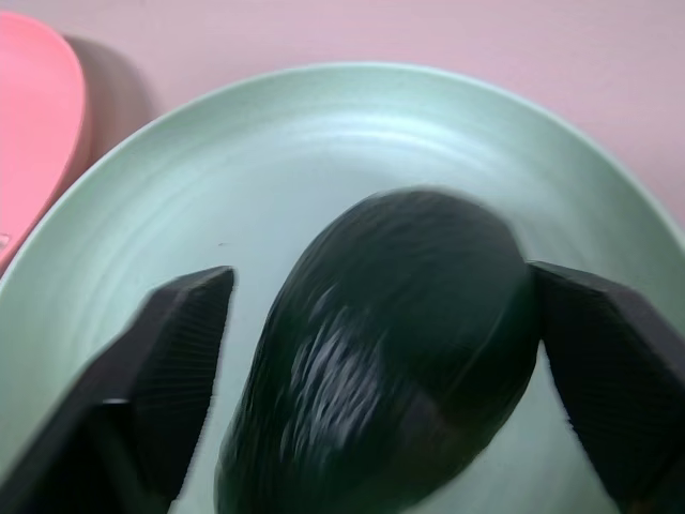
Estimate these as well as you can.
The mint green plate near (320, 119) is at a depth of 164 millimetres.
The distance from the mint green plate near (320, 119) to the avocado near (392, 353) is 116 millimetres.
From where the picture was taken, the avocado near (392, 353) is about 73 millimetres away.
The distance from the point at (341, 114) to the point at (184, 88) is 82 millimetres.
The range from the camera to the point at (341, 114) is 163 millimetres.
